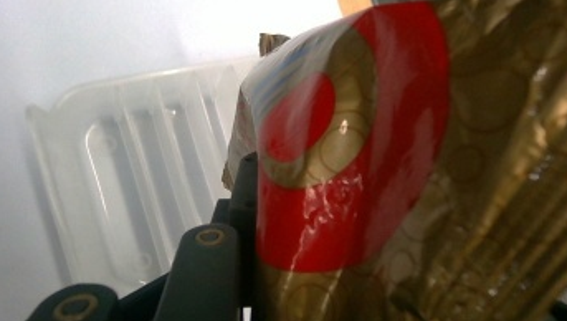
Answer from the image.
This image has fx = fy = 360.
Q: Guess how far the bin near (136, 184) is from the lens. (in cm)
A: 26.3 cm
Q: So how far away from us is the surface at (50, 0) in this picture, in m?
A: 0.260 m
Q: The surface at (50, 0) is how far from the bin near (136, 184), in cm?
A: 14.9 cm
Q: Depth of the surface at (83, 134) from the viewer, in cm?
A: 25.5 cm
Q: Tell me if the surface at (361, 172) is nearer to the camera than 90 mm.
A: Yes
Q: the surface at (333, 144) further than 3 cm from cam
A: Yes
